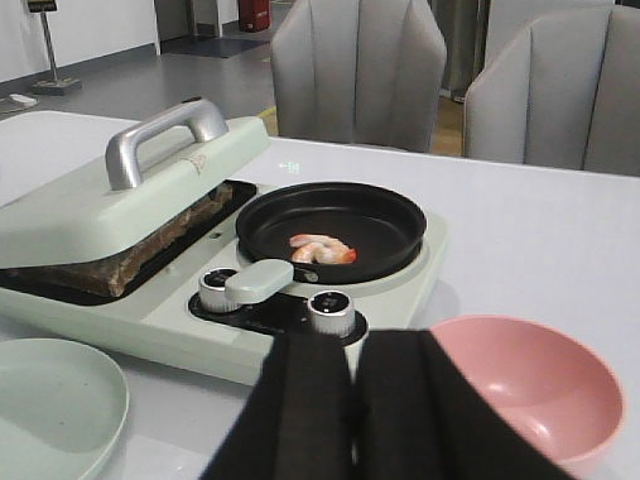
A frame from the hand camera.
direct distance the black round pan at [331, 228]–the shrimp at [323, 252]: 7 centimetres
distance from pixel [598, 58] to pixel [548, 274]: 79 centimetres
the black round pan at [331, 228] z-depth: 57 centimetres
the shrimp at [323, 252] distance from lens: 50 centimetres
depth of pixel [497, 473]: 7 centimetres
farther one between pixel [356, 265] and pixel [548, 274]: pixel [548, 274]
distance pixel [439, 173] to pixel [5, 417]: 59 centimetres
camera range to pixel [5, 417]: 44 centimetres
